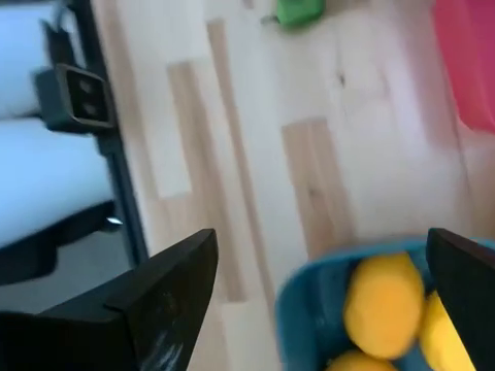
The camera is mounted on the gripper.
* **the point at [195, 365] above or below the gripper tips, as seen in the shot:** below
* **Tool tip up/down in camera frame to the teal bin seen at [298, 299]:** down
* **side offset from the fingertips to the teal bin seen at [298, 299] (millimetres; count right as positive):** -7
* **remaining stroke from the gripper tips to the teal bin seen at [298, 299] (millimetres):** 96
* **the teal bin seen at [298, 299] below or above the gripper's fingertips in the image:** below
